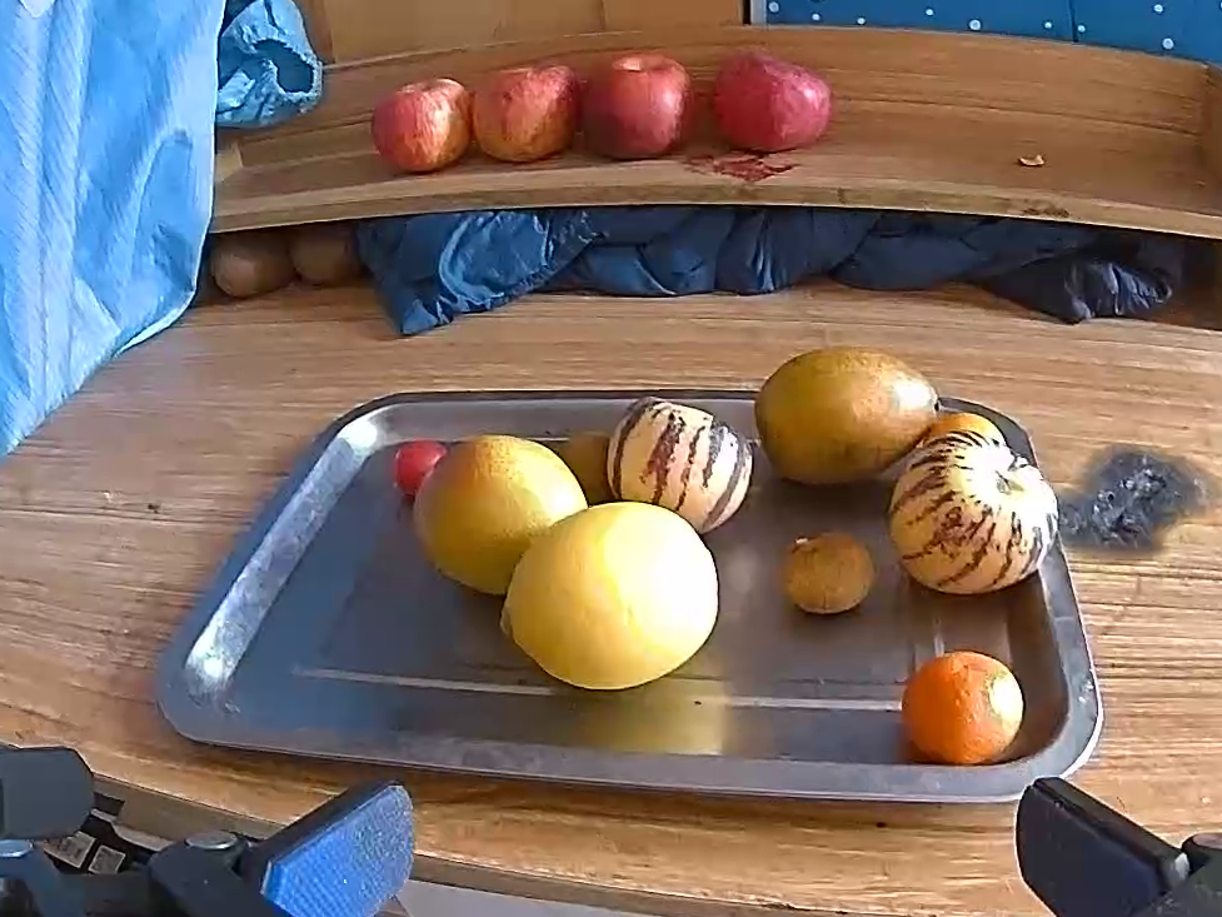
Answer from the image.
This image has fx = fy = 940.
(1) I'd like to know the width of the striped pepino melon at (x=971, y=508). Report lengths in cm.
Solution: Probably around 5.5 centimeters.
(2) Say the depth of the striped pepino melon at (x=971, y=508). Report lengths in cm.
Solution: Approximately 27.9 centimeters.
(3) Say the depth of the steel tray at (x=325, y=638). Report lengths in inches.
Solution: 12.4 inches.
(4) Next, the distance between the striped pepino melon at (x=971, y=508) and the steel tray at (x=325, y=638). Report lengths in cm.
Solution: Roughly 22.5 centimeters.
